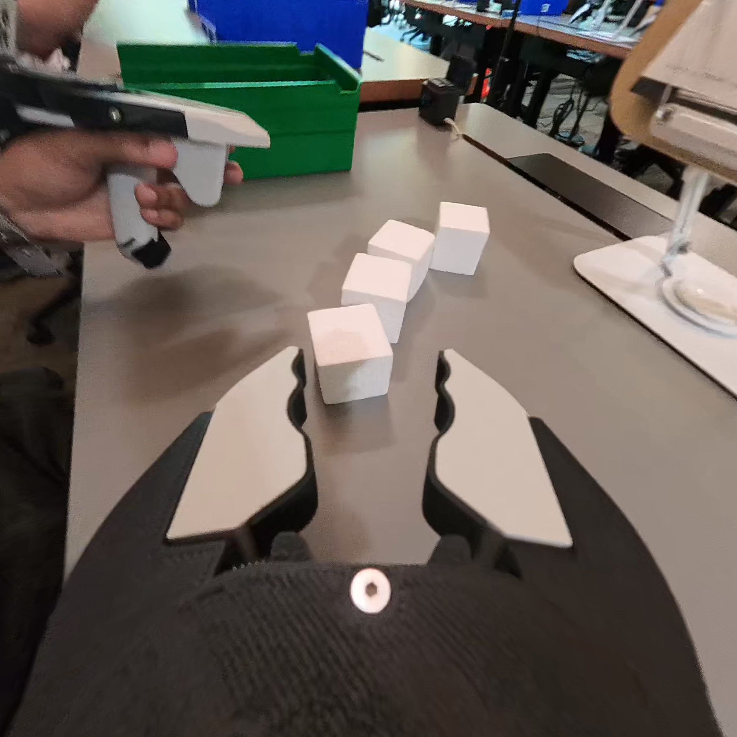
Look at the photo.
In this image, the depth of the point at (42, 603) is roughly 193 millimetres.
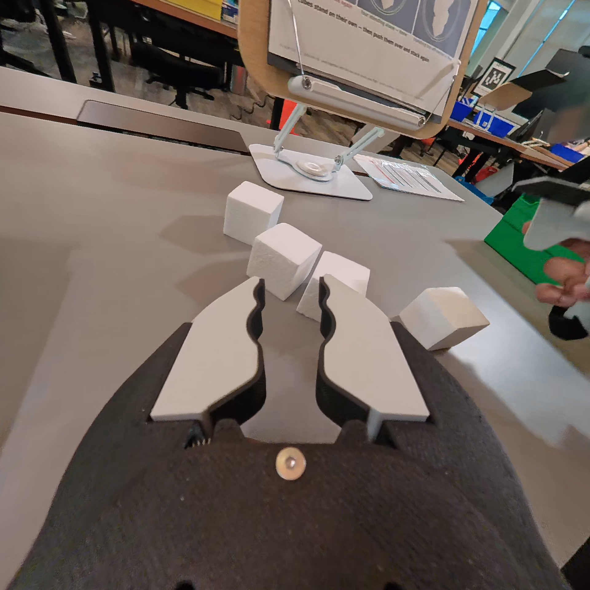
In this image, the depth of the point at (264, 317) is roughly 229 millimetres.
